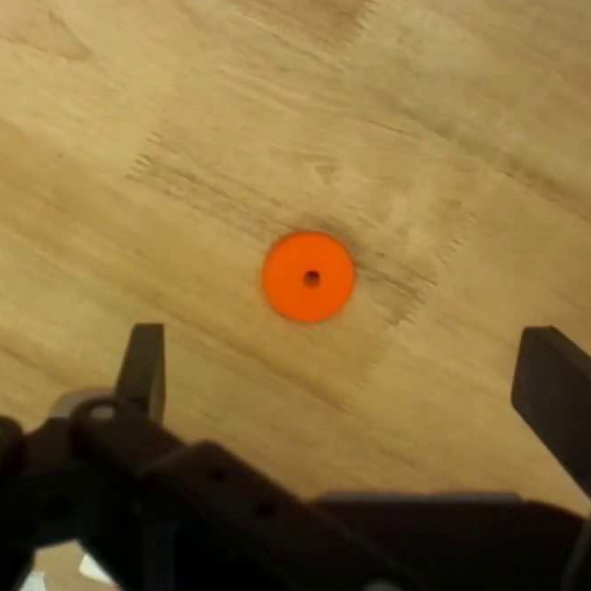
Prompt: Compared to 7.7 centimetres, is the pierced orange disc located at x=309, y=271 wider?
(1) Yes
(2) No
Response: (2)

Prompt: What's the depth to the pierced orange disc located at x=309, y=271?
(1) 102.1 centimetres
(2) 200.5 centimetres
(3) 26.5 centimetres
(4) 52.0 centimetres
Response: (3)

